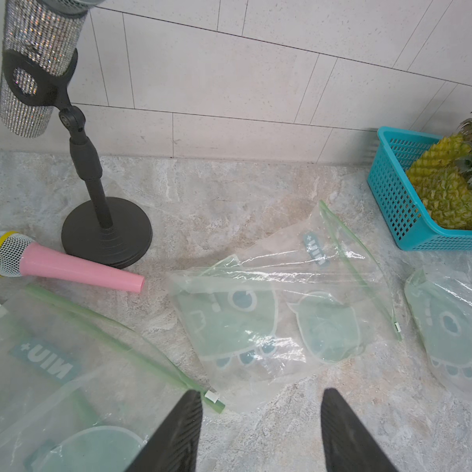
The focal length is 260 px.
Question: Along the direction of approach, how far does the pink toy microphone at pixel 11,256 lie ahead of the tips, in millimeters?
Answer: 192 mm

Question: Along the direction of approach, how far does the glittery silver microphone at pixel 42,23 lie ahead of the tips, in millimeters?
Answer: 153 mm

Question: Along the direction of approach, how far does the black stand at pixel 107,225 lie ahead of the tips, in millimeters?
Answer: 268 mm

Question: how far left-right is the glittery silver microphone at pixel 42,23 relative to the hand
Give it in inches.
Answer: 5.7 in to the left

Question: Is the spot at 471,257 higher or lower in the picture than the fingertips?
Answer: higher

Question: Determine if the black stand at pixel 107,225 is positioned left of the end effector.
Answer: yes

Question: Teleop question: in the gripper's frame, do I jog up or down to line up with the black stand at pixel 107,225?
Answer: down

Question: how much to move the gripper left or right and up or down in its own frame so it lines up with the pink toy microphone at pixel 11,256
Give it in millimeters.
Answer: 277 mm to the left, 50 mm down

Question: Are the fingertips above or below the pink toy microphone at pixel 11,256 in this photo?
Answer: below

